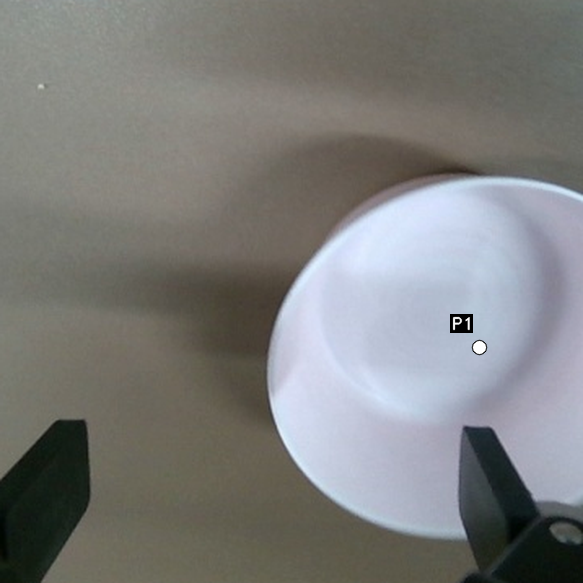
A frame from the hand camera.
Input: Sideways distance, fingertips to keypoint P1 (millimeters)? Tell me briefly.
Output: From here, 70 millimeters right.
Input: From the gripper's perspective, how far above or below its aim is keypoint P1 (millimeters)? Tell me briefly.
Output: Go 12 millimeters up.
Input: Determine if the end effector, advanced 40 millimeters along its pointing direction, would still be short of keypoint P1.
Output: yes
